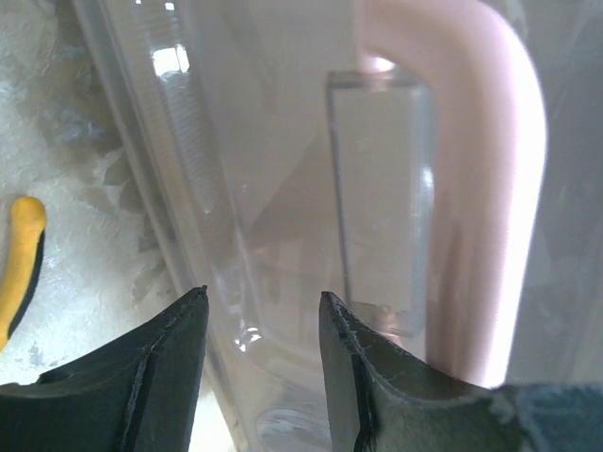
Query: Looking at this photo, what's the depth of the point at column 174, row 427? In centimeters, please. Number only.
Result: 9.7
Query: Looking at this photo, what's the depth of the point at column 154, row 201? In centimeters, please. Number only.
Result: 21.1
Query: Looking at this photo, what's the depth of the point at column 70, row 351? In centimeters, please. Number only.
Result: 19.4
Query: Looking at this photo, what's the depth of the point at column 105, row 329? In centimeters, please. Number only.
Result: 20.7
